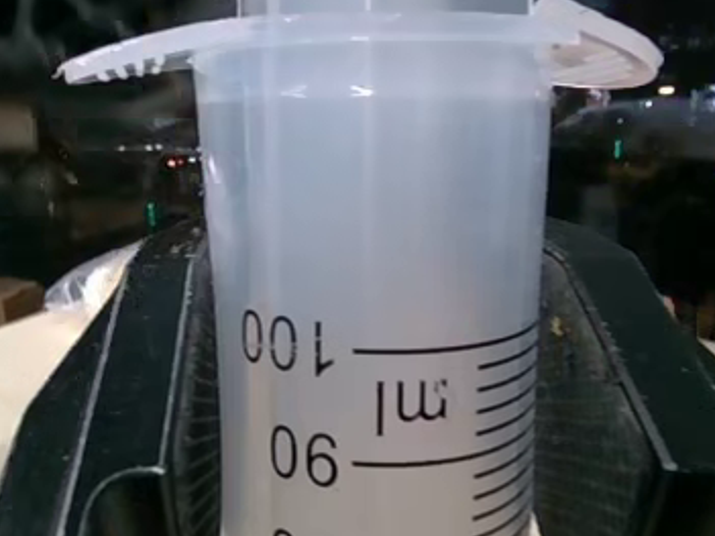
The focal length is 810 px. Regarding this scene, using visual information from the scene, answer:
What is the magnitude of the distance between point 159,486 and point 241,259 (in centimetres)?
2.3

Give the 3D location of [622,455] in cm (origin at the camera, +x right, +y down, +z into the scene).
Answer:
(2.1, 1.5, 6.8)

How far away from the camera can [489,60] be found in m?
0.070

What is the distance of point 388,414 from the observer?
0.072 metres

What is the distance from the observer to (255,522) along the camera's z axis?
0.260ft

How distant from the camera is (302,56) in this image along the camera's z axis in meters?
0.068

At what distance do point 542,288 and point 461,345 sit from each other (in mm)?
15

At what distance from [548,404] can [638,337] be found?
1.3cm

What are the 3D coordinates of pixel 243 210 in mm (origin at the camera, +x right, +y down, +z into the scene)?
(-11, -5, 74)

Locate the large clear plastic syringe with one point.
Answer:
(369, 337)

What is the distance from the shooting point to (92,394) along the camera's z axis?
0.064m

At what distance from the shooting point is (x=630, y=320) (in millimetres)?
74

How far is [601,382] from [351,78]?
33 millimetres

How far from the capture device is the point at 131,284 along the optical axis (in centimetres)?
7.6

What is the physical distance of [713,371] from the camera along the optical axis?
6.9 cm
